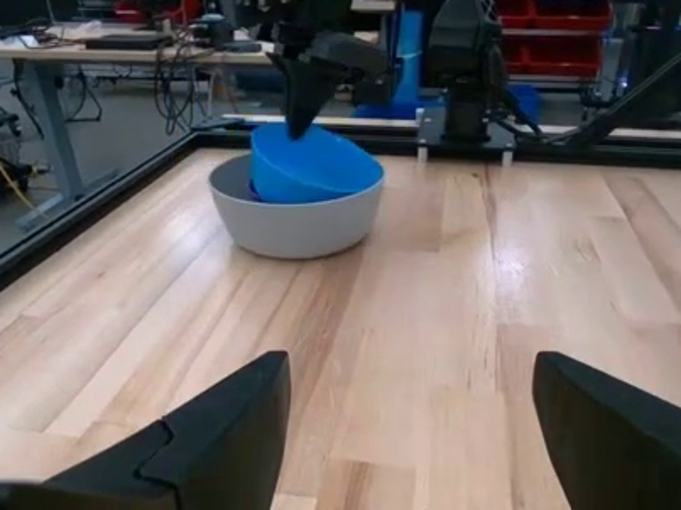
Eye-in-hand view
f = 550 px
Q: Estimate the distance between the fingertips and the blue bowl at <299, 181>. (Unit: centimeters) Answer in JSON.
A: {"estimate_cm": 36.9}
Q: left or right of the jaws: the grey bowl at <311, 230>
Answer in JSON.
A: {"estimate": "left"}
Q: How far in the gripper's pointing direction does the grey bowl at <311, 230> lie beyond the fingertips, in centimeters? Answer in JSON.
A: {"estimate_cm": 36.1}
